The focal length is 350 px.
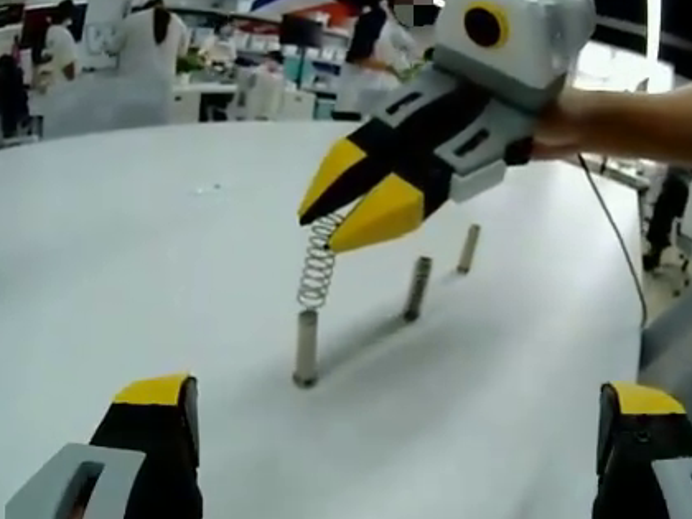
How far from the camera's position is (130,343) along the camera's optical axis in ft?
0.73

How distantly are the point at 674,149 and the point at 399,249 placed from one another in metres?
0.32

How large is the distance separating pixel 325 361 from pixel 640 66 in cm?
530.6

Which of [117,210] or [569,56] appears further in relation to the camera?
[117,210]

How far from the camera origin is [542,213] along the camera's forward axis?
2.105 ft

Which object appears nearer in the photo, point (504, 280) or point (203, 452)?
point (203, 452)

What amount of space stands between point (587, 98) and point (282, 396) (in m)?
0.29

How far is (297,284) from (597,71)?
5215 millimetres

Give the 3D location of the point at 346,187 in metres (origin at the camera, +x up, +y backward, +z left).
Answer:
(0.037, -0.177, 0.000)

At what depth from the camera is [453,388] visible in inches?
9.11

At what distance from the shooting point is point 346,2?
15.665 feet

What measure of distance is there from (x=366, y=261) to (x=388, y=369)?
15.9 cm

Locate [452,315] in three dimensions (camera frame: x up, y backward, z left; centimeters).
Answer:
(-5.3, -31.0, -9.6)

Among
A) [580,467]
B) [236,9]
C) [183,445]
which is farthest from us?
[236,9]

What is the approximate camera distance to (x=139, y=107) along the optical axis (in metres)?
0.92

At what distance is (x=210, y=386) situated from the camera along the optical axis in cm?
20.9

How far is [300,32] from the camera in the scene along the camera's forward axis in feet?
11.25

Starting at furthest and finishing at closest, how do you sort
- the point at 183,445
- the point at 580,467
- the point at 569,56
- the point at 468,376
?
the point at 468,376 → the point at 580,467 → the point at 569,56 → the point at 183,445

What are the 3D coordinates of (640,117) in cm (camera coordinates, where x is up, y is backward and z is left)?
(9.9, -17.0, -20.9)

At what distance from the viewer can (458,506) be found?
14.9 centimetres

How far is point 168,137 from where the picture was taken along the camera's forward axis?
2.680 ft

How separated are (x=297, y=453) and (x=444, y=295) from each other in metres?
0.22

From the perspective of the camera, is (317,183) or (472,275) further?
(472,275)
